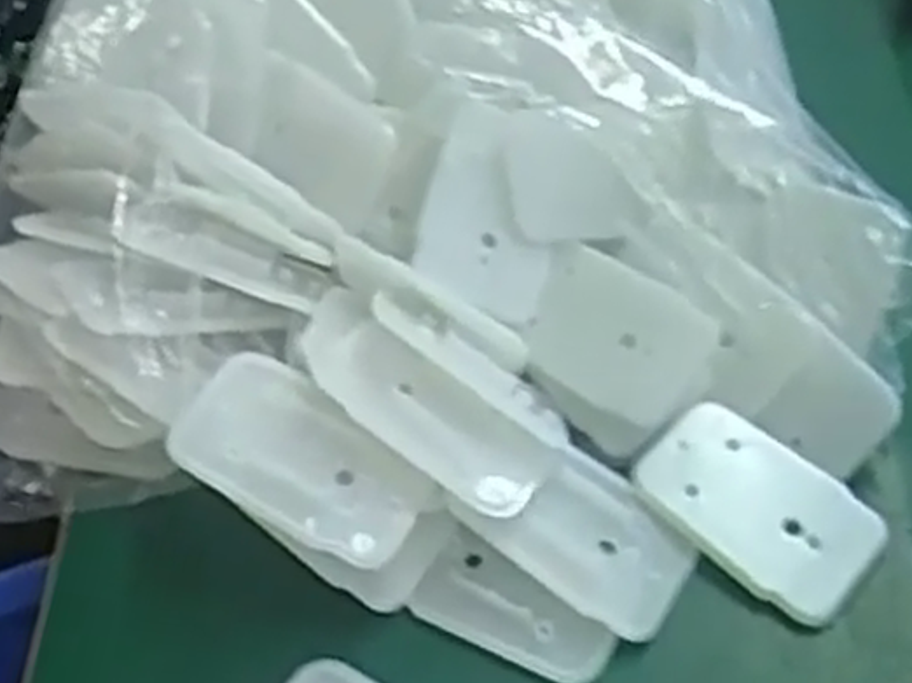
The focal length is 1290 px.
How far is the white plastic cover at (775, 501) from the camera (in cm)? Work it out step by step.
Edge pixels: (666, 431), (855, 588)
Actual size ≈ 7.1 cm
Apparent size = √((855 − 666)² + (588 − 431)²) = 246 px
Distance = focal length × actual size ÷ apparent size = 1290 × 7.1 ÷ 246 = 37.2 cm
